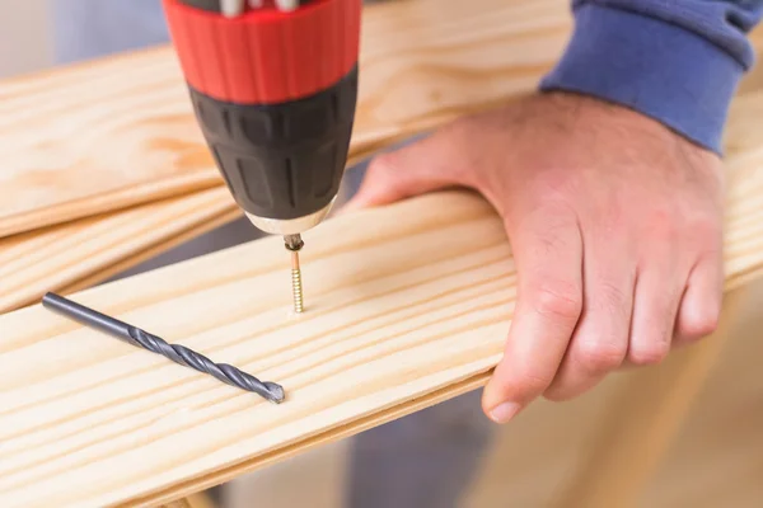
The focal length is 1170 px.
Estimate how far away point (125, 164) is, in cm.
48.4
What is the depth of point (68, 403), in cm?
39.6
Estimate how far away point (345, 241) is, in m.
0.453
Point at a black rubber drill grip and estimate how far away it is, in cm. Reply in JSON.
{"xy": [281, 149], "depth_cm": 34.8}
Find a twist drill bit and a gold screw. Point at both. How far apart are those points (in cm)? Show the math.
Twist drill bit: pixel (164, 347), depth ≈ 40.7 cm
Gold screw: pixel (295, 271), depth ≈ 40.8 cm
Gap across the image ≈ 5.3 cm
Depth gap = 40.8 - 40.7 = 0.1 cm
Straight-line distance = sqrt(gap across the image^2 + depth gap^2) = sqrt(5.3^2 + 0.1^2) = 5.3 cm
